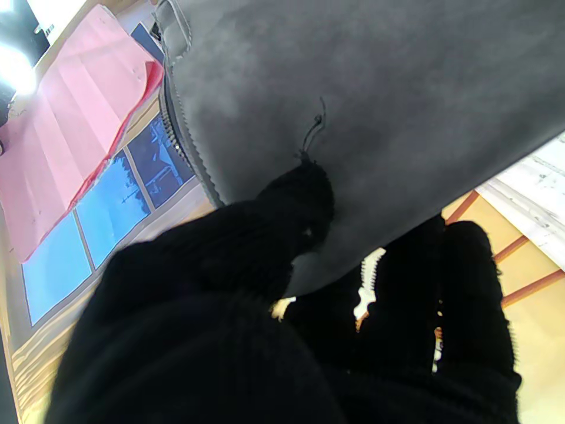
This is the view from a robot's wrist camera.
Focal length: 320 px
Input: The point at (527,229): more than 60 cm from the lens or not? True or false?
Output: false
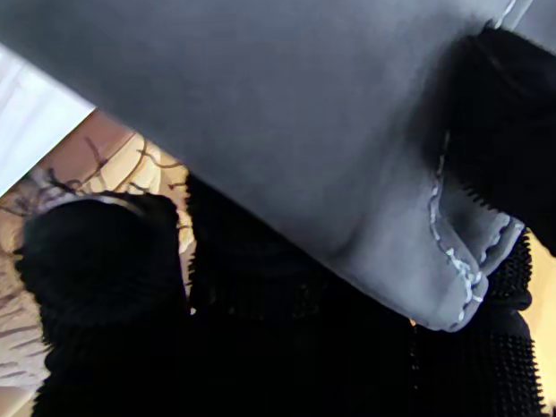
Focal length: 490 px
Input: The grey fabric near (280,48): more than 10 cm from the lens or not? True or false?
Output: false
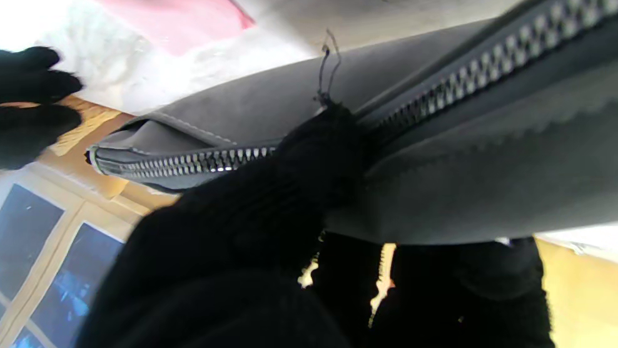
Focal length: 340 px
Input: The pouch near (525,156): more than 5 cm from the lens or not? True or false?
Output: true
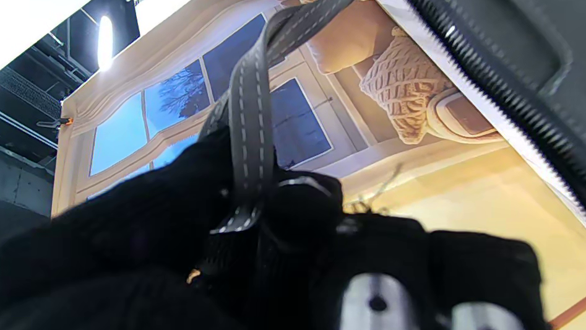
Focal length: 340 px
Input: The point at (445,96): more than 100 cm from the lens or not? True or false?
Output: false
